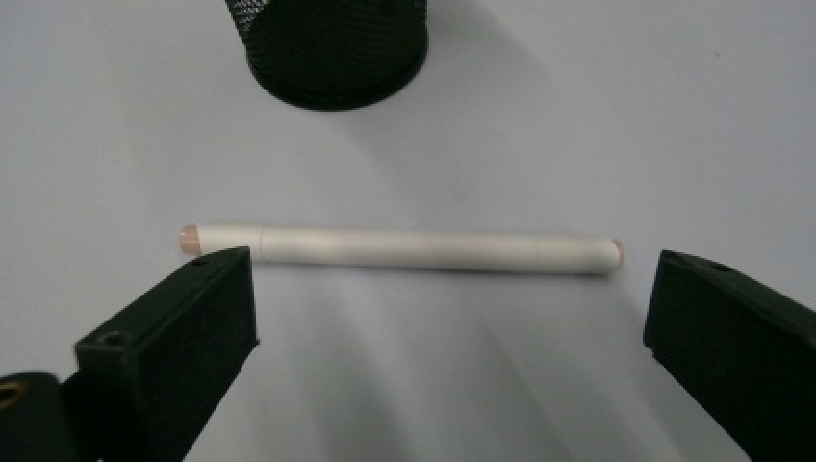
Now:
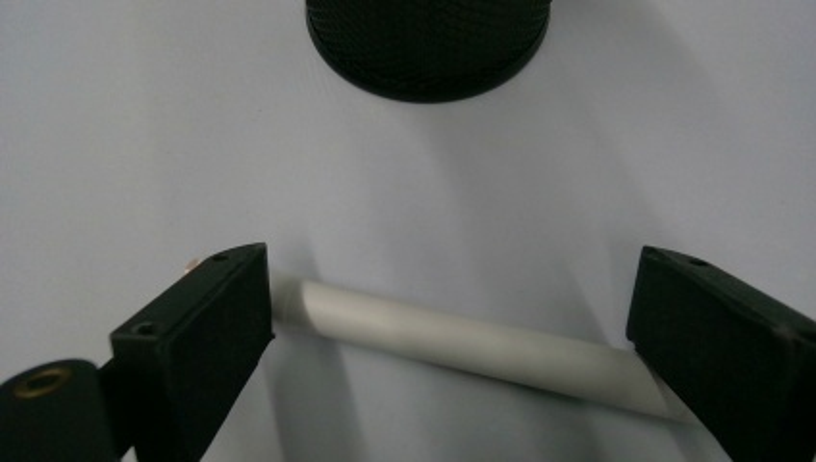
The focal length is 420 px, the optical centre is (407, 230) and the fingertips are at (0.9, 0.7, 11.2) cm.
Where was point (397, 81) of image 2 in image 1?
[321, 96]
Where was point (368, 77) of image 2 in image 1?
[299, 96]
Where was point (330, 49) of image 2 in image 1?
[268, 79]
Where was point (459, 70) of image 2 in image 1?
[364, 82]
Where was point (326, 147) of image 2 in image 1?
[274, 150]
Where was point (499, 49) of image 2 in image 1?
[391, 64]
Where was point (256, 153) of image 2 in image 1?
[221, 160]
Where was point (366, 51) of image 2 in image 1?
[295, 76]
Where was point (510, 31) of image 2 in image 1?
[398, 51]
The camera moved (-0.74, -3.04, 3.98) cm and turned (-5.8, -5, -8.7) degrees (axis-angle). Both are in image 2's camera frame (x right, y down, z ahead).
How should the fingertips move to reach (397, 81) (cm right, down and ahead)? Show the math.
Same point in image 1: (321, 96)
Lens distortion: small
With the camera's turn undone = (321, 96) rotated by (5.8, 5, 8.7) degrees = (381, 40)
Disparity in y = 40 − 81 = -41 px
Pixels from centre = 40 − 230 = -190 px
Depth = (focal length × move down − pixels from centre × move ahead) ÷ disparity = (420 × (-3.04) − (-190) × 3.98) ÷ (-41) = (-1276.8 − (-756.2)) ÷ (-41) = -520.6 ÷ (-41) = 12.7 cm
Right of the camera = (x − centre x) × depth ÷ focal length = (397 − 407) × 12.7 ÷ 420 = -0.3 cm
Down from the camera = (y − centre y) × depth ÷ focal length = (81 − 230) × 12.7 ÷ 420 = -4.5 cm
From the fingertips = (right, down, depth) − fingertips = (-0.3, -4.5, 12.7) − (0.9, 0.7, 11.2) = (-1.2, -5.2, 1.5) cm
Would the fingertips close on that exact spot? no
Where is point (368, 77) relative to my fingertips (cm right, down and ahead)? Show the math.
Same point in image 1: (299, 96)
Lens distortion: small
With the camera's turn undone = (299, 96) rotated by (5.8, 5, 8.7) degrees = (359, 38)
Disparity in y = 38 − 77 = -39 px
Pixels from centre = 38 − 230 = -192 px
Depth = (focal length × move down − pixels from centre × move ahead) ÷ disparity = (420 × (-3.04) − (-192) × 3.98) ÷ (-39) = (-1276.8 − (-764.16)) ÷ (-39) = -512.64 ÷ (-39) = 13.1 cm
Right of the camera = (x − centre x) × depth ÷ focal length = (368 − 407) × 13.1 ÷ 420 = -1.2 cm
Down from the camera = (y − centre y) × depth ÷ focal length = (77 − 230) × 13.1 ÷ 420 = -4.8 cm
From the fingertips = (right, down, depth) − fingertips = (-1.2, -4.8, 13.1) − (0.9, 0.7, 11.2) = (-2.1, -5.5, 1.9) cm
Would the fingertips close on that exact spot? no
